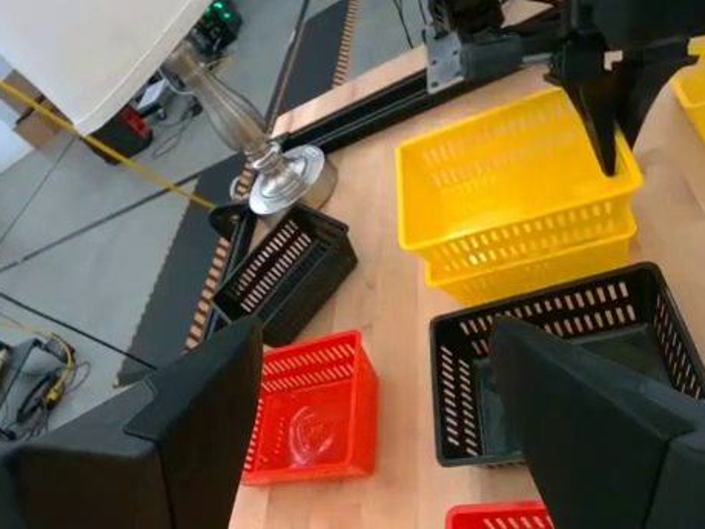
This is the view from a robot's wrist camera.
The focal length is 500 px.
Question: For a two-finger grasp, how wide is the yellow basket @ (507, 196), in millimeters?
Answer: It measures about 155 millimeters.

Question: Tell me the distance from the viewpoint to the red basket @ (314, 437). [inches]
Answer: About 17.3 inches.

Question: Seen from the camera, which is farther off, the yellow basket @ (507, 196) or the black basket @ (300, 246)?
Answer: It would be the black basket.

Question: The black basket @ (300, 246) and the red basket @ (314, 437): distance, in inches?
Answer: Looks like 9.3 inches.

